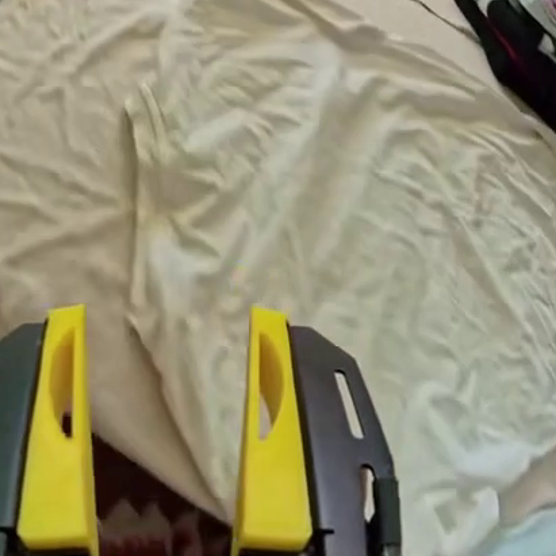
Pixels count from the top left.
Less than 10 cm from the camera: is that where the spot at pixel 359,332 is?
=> no
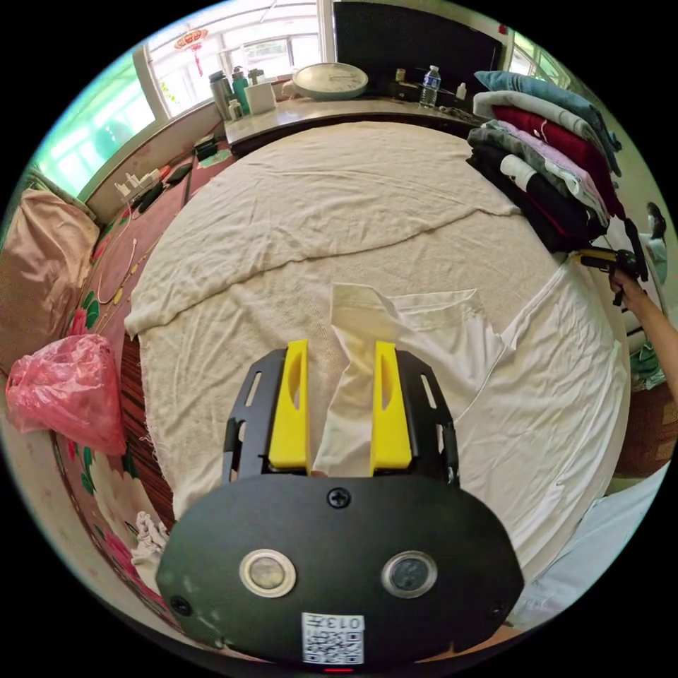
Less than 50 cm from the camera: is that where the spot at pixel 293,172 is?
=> yes
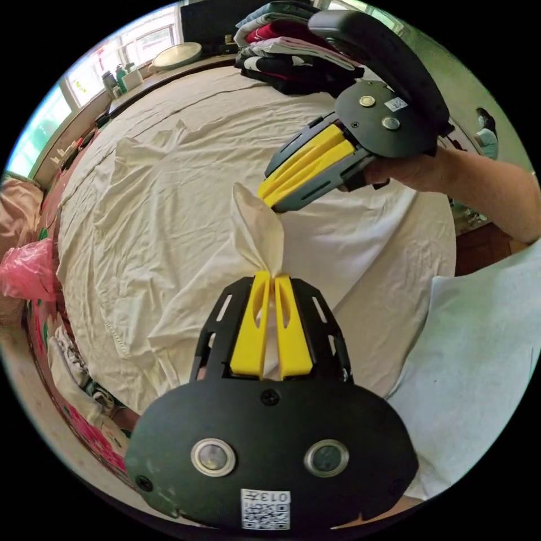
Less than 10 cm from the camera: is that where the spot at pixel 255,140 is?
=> no
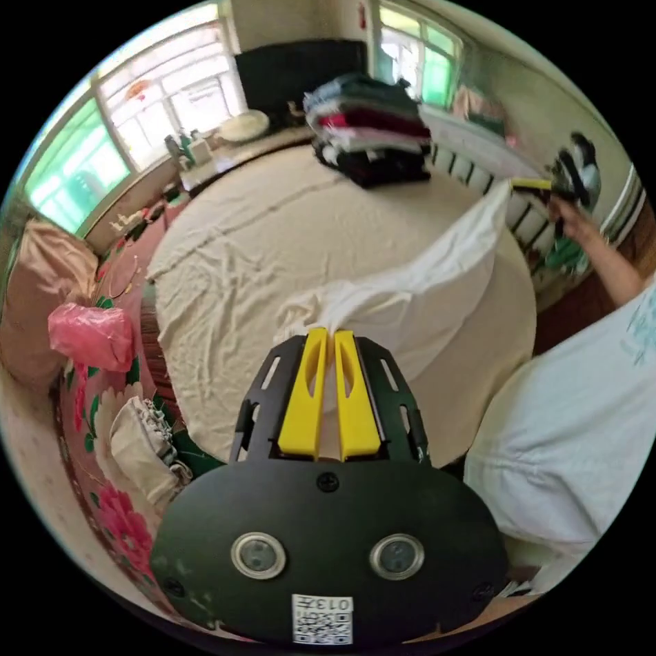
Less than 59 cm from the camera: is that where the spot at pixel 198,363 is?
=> yes
